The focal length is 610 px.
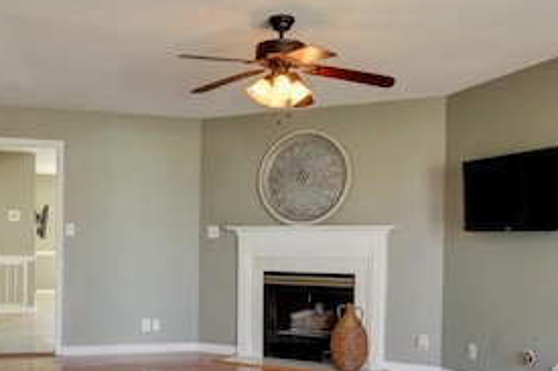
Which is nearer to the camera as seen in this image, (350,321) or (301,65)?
(301,65)

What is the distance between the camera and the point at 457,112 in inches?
207

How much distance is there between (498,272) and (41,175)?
9.03 metres

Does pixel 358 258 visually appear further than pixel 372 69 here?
Yes

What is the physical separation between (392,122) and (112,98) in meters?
2.43

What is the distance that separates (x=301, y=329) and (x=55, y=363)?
2.28 m

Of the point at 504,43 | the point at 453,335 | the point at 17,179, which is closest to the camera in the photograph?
the point at 504,43

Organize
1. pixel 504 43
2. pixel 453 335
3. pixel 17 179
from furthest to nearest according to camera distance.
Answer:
pixel 17 179
pixel 453 335
pixel 504 43

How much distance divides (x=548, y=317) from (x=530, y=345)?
26cm

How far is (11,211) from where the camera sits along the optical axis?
27.4ft

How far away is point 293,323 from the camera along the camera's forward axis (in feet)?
18.8

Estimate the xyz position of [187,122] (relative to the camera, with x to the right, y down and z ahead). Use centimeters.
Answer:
(-93, -61, 610)

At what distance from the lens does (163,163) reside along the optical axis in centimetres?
598

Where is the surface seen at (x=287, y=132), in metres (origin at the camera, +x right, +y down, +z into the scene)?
(0.05, -0.47, 5.77)

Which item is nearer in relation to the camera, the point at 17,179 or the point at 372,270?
the point at 372,270

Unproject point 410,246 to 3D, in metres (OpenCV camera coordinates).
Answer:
(1.10, 0.54, 5.37)

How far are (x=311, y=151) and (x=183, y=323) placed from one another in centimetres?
210

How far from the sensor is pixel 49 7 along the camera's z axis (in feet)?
10.4

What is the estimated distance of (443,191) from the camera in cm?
536

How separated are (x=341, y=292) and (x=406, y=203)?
3.21ft

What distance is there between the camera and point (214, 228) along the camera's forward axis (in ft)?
19.6

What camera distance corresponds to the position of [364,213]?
5509 mm

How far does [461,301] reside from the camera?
5054 millimetres
